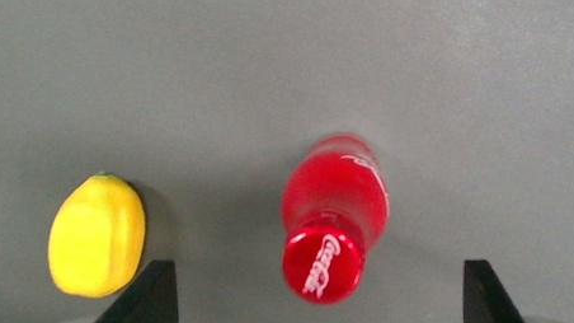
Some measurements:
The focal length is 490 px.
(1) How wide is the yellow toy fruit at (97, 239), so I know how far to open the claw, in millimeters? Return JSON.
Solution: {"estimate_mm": 55}
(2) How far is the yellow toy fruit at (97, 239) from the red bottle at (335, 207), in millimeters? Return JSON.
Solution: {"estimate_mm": 202}
